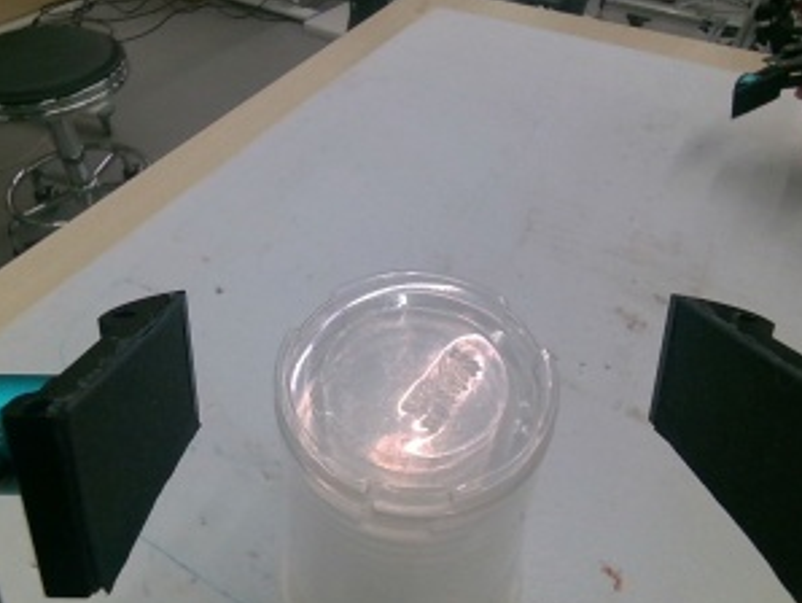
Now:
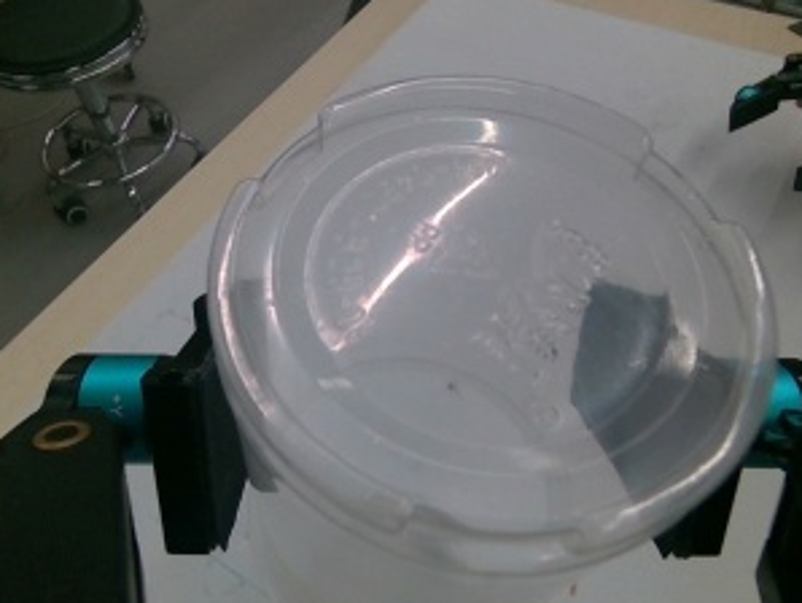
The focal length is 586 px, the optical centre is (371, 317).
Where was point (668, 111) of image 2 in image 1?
[662, 115]
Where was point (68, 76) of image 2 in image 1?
[42, 108]
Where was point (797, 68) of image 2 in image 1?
[796, 57]
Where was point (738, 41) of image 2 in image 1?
[719, 66]
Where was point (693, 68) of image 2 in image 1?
[680, 82]
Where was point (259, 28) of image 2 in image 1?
[240, 94]
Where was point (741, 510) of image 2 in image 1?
out of view
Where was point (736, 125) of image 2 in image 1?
[738, 111]
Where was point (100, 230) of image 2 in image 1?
hidden
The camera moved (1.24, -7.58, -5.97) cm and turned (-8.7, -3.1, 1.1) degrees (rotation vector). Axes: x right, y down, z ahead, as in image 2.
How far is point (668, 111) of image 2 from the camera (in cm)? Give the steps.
Match in image 1: (662, 115)
Lens distortion: small
With the camera's turn undone = (662, 115) rotated by (8.7, 3.1, -1.1) degrees = (720, -6)
Parallax in y = -6 - 111 = -117 px
Pixels from centre = -6 - 317 = -323 px
Depth = (focal length * move down - pixels from centre * move ahead) / parallax = (586 * (-7.58) - (-323) * (-5.97)) / (-117) = (-4441.88 - 1928.31) / (-117) = -6370.19 / (-117) = 54.4 cm
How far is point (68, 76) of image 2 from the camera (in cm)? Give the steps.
Match in image 1: (42, 108)
Lens distortion: small
With the camera's turn undone = (42, 108) rotated by (8.7, 3.1, -1.1) degrees = (57, 16)
Parallax in y = 16 - 76 = -60 px
Pixels from centre = 16 - 317 = -301 px
Depth = (focal length * move down - pixels from centre * move ahead) / parallax = (586 * (-7.58) - (-301) * (-5.97)) / (-60) = (-4441.88 - 1796.97) / (-60) = -6238.85 / (-60) = 104.0 cm
